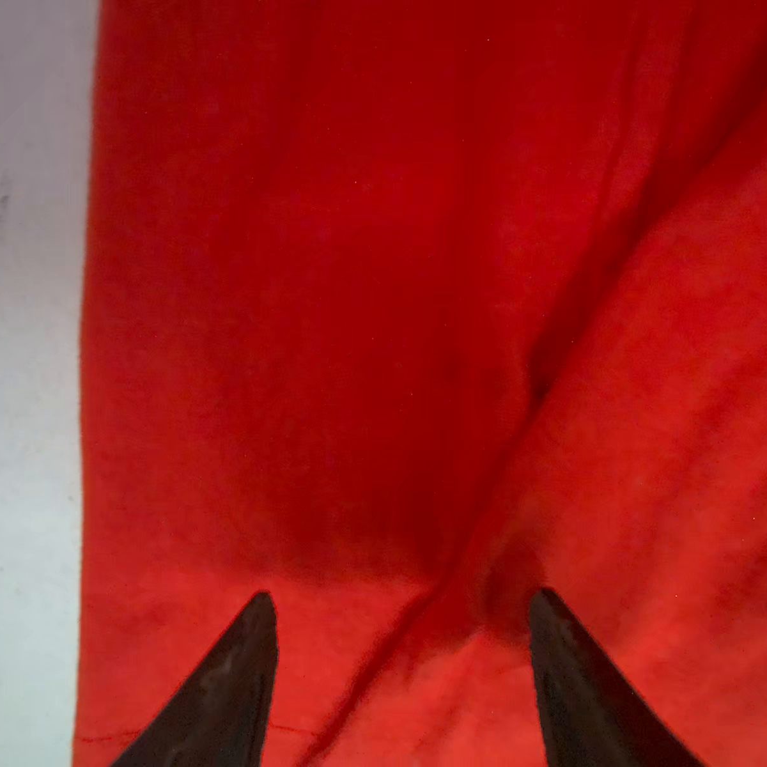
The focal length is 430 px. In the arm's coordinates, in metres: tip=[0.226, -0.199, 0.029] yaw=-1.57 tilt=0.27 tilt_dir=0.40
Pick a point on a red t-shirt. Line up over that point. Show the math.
Red t-shirt: at (377, 299)
Spot straight below the gripper: (398, 563)
Gap right in the picture: about -0.005 m
Gap up in the picture: about 0.065 m
Picture right, in the arm's axes = (cos(yaw), sin(yaw)) = (cos(-1.57), sin(-1.57)) = (0.001, -1.000)
Picture up, in the arm's axes = (-sin(yaw), cos(yaw)) = (1.000, 0.001)
Move = gap right * picture right + gap up * picture up = -0.005 * (0.001, -1.000) + 0.065 * (1.000, 0.001) = (0.065, 0.005) m
New position = tip + move = (0.226, -0.199) + (0.065, 0.005) = (0.291, -0.194) m
Distance to move = sqrt(0.065^2 + 0.005^2) = 0.065 m
Lined up before moving (within 0.02 m)? 0.065 >= 0.02, so no
